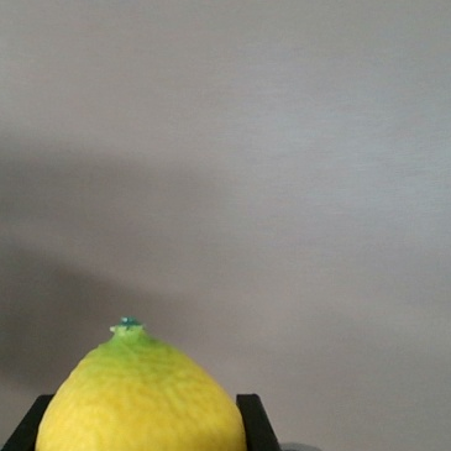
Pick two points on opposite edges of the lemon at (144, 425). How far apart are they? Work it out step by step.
True span ≈ 5.2 cm
Edges: (40, 425), (242, 425)
Span in the image = 242 − 40 = 202 px
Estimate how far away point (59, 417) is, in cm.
11.9
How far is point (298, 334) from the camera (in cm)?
28.8
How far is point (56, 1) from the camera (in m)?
0.264
